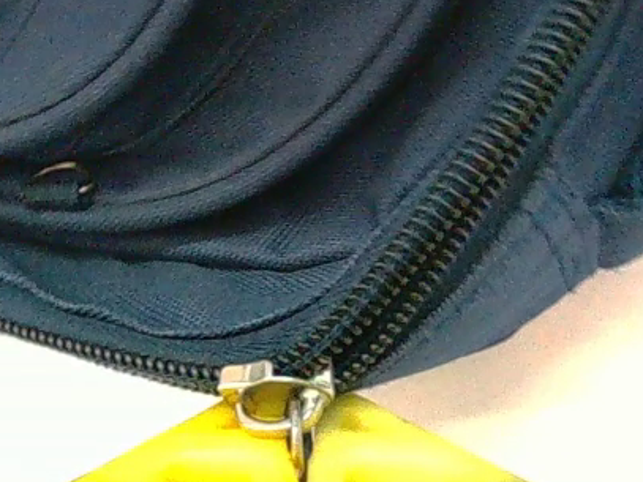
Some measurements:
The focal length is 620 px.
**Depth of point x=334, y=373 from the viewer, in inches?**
~3.4 inches

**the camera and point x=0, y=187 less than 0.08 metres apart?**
No

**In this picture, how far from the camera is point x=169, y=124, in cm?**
~12.2 centimetres

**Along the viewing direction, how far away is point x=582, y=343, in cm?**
~15.6 centimetres

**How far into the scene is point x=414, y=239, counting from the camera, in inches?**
~3.4 inches

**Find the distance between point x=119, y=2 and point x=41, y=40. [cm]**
~1.9 centimetres

